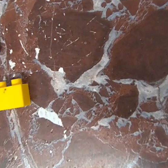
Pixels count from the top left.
Between the surface at [22, 48] and the small yellow brick at [9, 95], the distance is two inches.
The estimated depth of the small yellow brick at [9, 95] from the camera is eight inches.
The distance from the camera to the surface at [57, 43] is eight inches.
The distance between the lens and the surface at [81, 97] is eight inches.
